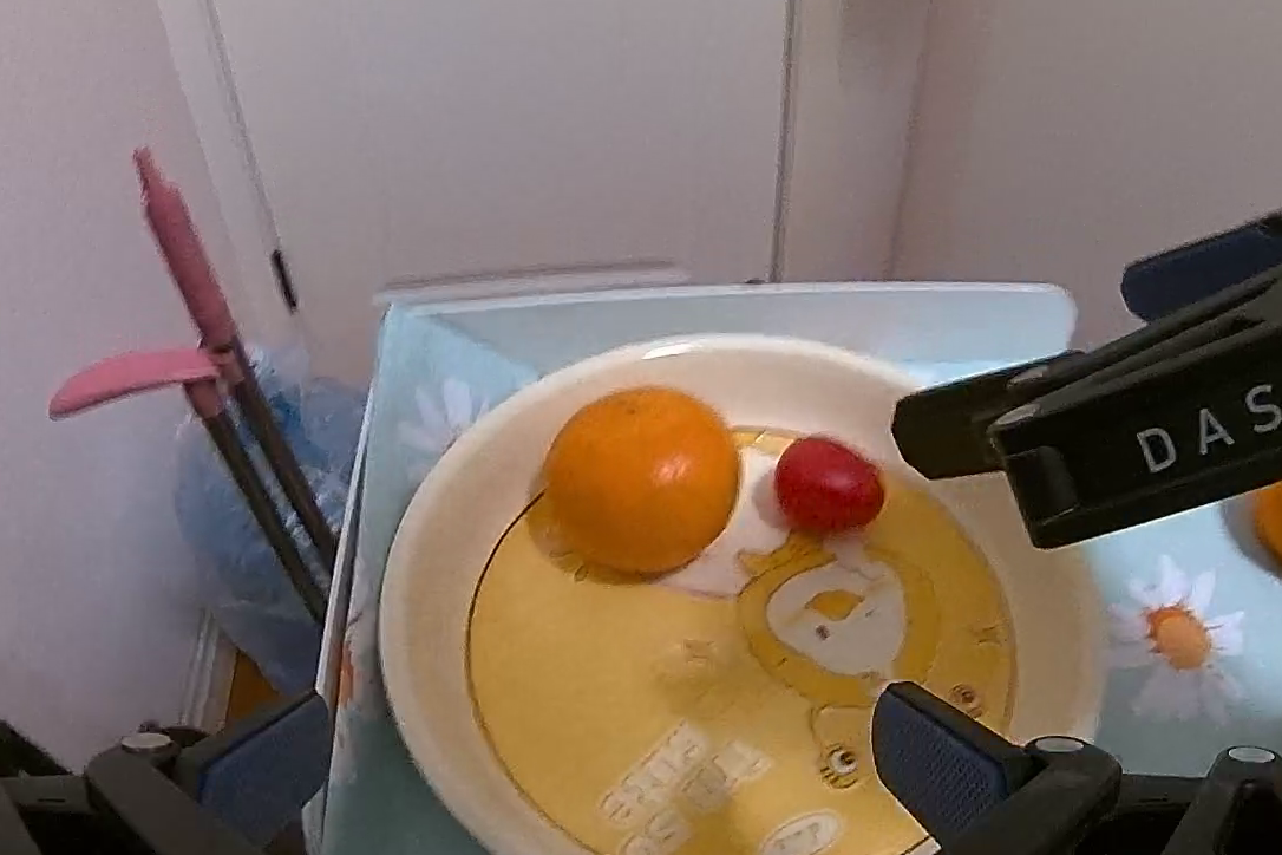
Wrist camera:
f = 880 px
In this picture, how far from the camera is the pink-handled mop, in meters?
=> 0.385m.
is the small red fruit over 0.02m wide
=> Yes.
closer one? the cream plate / the small red fruit
=> The cream plate.
How far away does the daisy tablecloth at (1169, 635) sit from the point where this was shot, in meters?
=> 0.249m.
